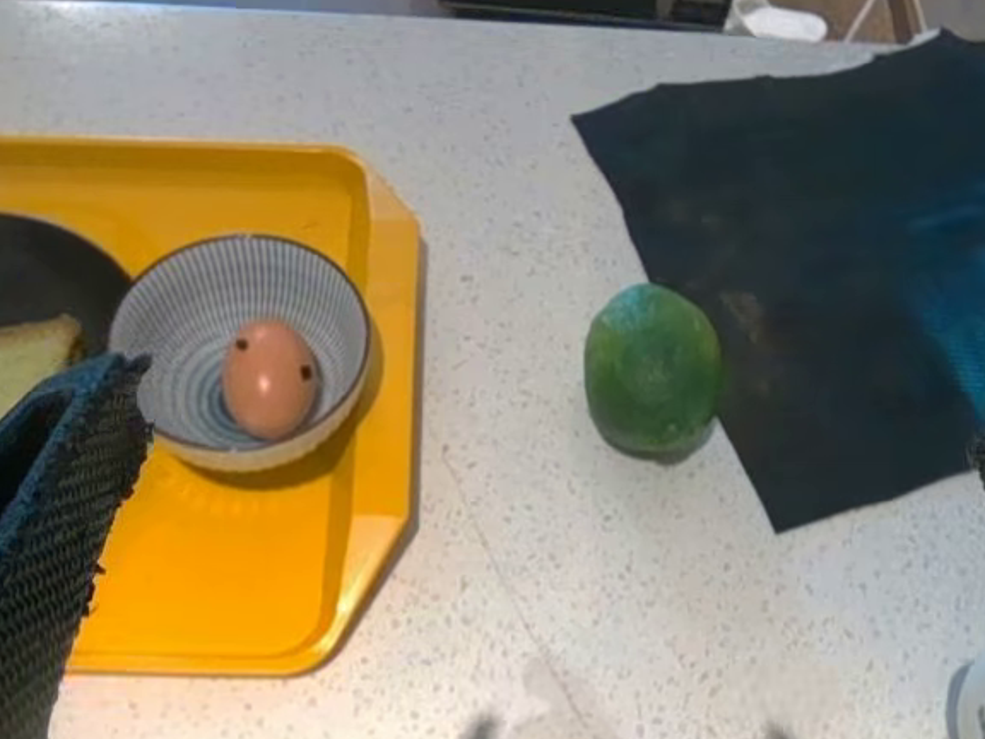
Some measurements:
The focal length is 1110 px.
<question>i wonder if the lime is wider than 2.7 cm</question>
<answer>Yep.</answer>
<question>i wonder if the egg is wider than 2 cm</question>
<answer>Yep.</answer>
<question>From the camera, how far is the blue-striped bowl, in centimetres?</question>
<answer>52.0 cm.</answer>
